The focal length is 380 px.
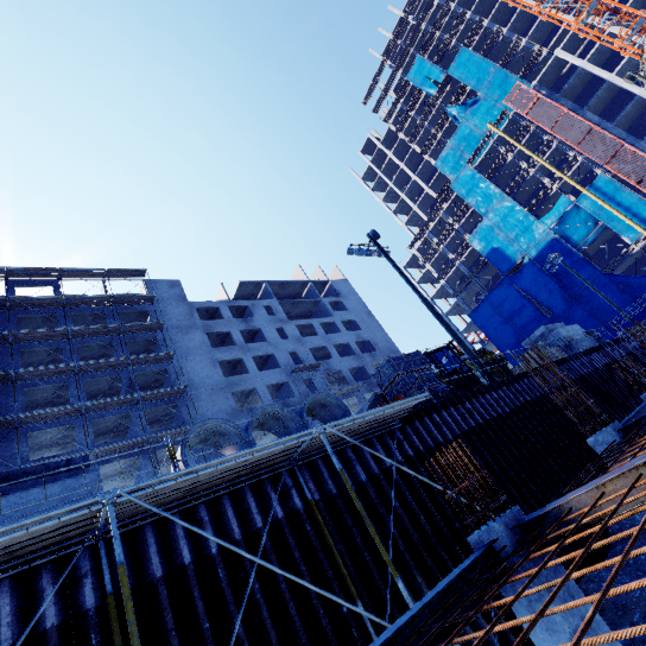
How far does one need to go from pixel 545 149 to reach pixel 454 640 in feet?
191

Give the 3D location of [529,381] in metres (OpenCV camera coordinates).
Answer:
(9.54, 2.70, 17.39)

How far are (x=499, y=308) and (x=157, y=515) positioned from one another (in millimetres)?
53699

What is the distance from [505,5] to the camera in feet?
183

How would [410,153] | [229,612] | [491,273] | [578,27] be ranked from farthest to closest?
1. [410,153]
2. [491,273]
3. [578,27]
4. [229,612]

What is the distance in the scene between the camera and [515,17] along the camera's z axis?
53.6 meters

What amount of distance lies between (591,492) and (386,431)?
292 inches

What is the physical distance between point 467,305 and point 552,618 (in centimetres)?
5788

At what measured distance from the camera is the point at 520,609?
4805 mm

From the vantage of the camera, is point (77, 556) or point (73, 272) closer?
point (77, 556)

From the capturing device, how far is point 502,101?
4898 cm

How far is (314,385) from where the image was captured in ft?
146

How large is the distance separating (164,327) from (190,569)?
37.0 meters

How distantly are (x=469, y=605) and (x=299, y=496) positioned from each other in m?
5.14

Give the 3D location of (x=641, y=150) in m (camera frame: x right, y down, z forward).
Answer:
(36.31, -19.68, 41.72)

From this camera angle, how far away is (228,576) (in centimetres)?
724

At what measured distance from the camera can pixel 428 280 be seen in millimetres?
67516

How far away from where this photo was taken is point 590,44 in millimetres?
46652

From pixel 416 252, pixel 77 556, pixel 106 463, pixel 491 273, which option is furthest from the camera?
pixel 416 252

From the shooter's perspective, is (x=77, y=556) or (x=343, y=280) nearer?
(x=77, y=556)

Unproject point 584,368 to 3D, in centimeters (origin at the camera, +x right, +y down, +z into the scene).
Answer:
(1484, 257, 2120)

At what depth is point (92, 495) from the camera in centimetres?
1002

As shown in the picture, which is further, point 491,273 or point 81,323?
point 491,273
